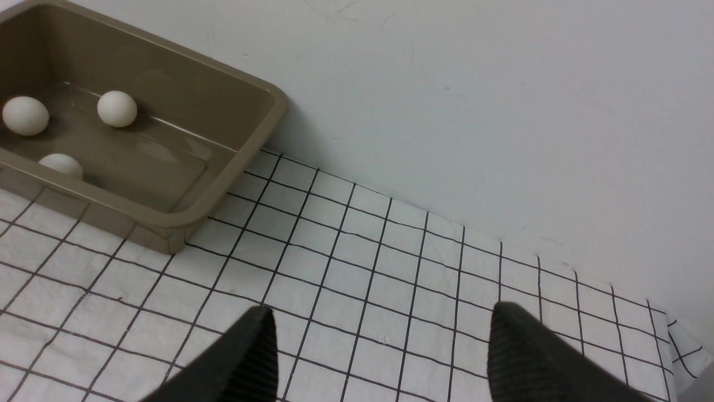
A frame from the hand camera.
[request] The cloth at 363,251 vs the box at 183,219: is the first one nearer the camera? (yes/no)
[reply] no
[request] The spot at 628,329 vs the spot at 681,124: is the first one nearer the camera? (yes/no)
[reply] no
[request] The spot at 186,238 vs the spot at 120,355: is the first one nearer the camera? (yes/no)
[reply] no
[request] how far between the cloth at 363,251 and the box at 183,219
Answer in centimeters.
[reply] around 20.9 centimeters
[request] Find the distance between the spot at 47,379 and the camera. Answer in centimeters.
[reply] around 39.1 centimeters
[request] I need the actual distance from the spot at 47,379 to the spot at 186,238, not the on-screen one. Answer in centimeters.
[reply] around 16.0 centimeters
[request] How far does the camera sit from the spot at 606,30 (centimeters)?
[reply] around 43.6 centimeters
